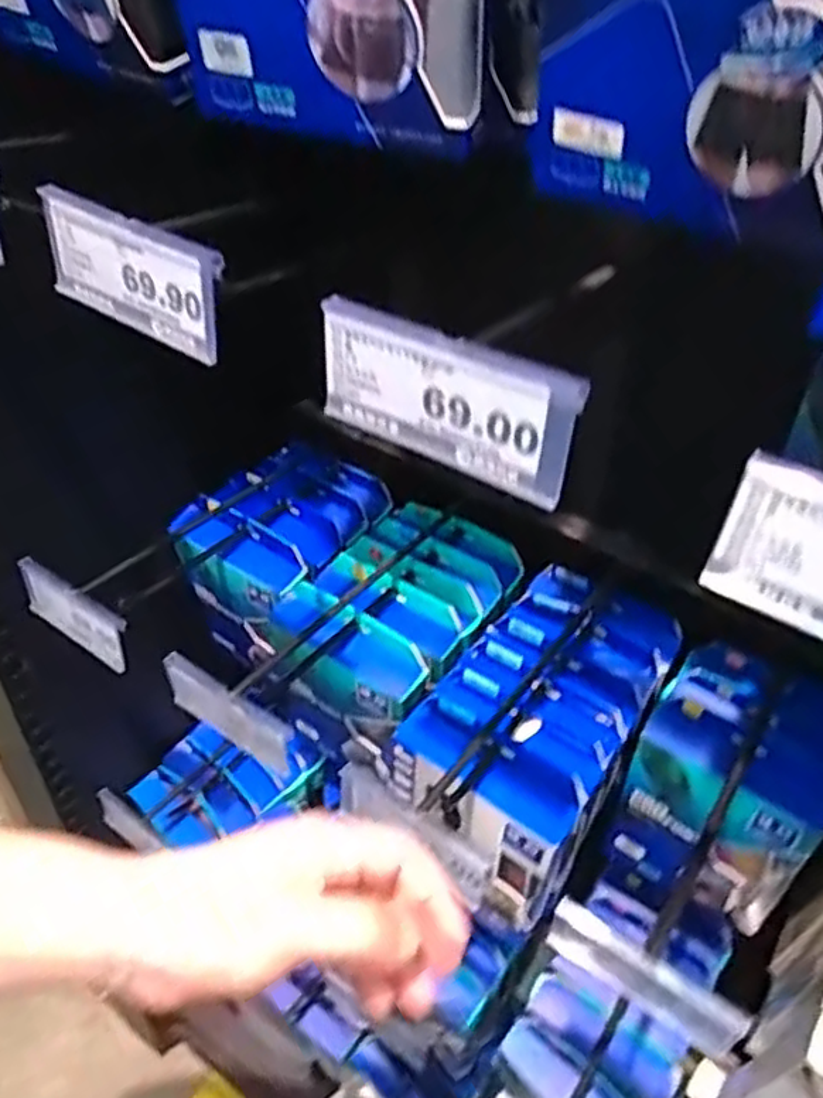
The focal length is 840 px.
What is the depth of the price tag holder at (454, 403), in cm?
29.7
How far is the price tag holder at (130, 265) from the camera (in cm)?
35.1
